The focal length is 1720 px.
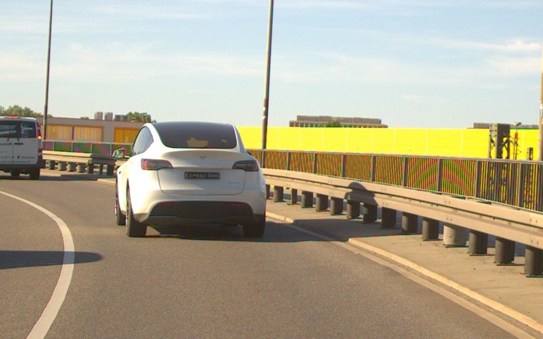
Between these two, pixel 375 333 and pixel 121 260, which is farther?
pixel 121 260

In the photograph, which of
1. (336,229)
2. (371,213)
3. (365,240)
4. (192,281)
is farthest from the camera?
(371,213)

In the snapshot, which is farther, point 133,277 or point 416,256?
point 416,256

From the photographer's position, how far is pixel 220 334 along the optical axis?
12.4 metres

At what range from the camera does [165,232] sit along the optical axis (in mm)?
23431

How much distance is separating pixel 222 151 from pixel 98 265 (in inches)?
197

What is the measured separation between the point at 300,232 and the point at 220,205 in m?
1.58

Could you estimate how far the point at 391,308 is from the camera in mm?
14461

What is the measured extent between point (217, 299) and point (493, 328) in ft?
9.25

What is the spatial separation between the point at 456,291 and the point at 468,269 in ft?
5.07

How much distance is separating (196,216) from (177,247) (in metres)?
2.25

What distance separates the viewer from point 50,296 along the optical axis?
49.4ft

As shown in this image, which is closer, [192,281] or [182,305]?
[182,305]

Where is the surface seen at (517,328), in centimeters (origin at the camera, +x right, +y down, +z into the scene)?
(186, 120, 1299)

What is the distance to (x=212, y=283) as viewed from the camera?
642 inches

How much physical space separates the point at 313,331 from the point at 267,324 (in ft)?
1.60

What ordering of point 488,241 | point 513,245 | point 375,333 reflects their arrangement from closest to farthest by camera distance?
point 375,333
point 513,245
point 488,241

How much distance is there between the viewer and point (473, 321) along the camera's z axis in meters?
13.4

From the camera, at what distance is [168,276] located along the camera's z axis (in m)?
17.0

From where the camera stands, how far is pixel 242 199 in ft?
75.0

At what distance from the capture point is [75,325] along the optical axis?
12809 millimetres

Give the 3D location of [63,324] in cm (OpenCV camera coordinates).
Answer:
(-156, 115, 1296)

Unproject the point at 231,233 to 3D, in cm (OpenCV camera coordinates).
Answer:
(-55, 87, 2351)
